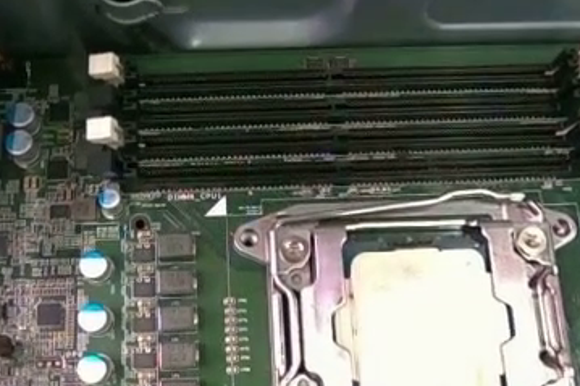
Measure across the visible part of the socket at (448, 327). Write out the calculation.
Physical span ≈ 8.4 cm
Opposite edges: (271, 341), (564, 318)
Apparent span = √((564 − 271)² + (341 − 318)²) = 294 px
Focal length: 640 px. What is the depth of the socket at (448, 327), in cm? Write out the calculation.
Depth = focal length × physical span ÷ apparent span = 640 × 8.4 ÷ 294 = 18.3 cm
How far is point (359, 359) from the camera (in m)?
0.177
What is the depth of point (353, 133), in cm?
19.8
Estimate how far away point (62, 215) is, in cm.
19.3
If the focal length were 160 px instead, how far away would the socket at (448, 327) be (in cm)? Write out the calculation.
Depth = focal length × physical span ÷ apparent span = 160 × 8.4 ÷ 294 = 4.6 cm
